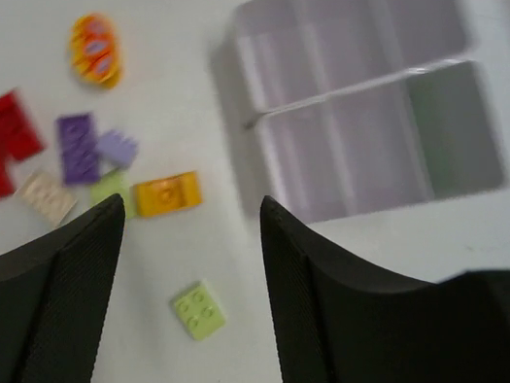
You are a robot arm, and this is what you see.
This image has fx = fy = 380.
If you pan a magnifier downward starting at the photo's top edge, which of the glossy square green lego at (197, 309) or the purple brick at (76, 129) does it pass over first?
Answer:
The purple brick.
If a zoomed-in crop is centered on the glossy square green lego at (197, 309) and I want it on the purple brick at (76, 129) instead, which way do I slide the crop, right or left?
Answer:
Left.
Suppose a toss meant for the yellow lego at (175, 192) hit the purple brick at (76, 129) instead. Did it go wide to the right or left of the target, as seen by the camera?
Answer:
Left.
